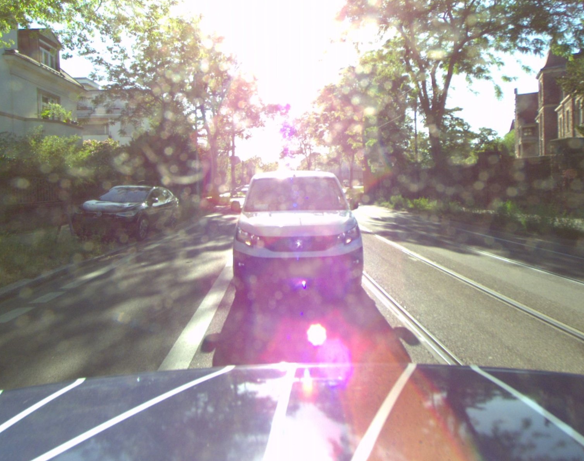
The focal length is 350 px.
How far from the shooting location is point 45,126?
18487mm

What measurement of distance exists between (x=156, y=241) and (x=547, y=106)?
2516 inches

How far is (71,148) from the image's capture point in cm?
1845

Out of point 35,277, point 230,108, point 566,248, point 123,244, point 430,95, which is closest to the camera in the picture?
point 35,277

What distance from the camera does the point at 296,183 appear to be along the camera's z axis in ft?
19.1

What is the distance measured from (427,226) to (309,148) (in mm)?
60093

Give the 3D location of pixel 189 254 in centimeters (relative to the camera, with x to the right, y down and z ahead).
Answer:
(-254, 55, 897)

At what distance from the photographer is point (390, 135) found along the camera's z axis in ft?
131

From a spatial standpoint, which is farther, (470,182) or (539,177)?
(470,182)

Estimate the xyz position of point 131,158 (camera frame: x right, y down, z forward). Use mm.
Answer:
(-12358, -5652, 26862)

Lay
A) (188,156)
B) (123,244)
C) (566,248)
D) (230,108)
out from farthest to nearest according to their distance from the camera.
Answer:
1. (230,108)
2. (188,156)
3. (123,244)
4. (566,248)

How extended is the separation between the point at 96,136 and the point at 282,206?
37649mm

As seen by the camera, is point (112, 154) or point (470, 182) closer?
point (470, 182)

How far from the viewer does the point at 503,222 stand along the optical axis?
11.0m

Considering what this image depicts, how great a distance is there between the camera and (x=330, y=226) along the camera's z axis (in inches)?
190

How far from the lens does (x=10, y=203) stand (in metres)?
11.1

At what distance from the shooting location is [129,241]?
9.91 meters

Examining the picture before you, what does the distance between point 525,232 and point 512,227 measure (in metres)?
0.90

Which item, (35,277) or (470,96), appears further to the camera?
(470,96)

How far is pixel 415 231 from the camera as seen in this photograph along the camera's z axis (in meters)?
11.8

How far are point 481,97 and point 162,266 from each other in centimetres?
1797

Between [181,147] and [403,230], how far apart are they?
2325 centimetres

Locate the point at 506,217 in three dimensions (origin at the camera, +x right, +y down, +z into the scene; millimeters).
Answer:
(6601, -451, 10857)
